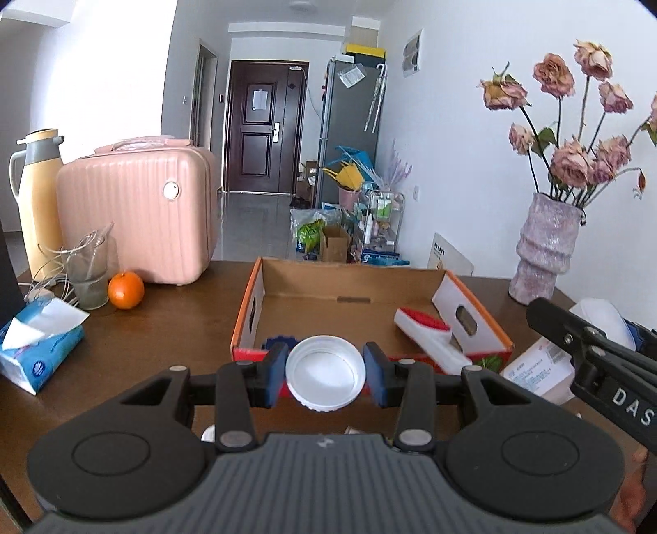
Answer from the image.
The photo places the point at x=437, y=31 at a depth of 4.5 feet.
From the lens, the point at x=131, y=384 is about 1.0 feet away.
The photo places the point at x=193, y=118 at a depth of 9.9 feet.
The point at x=484, y=284 lies at roughly 2.2 feet from the camera.
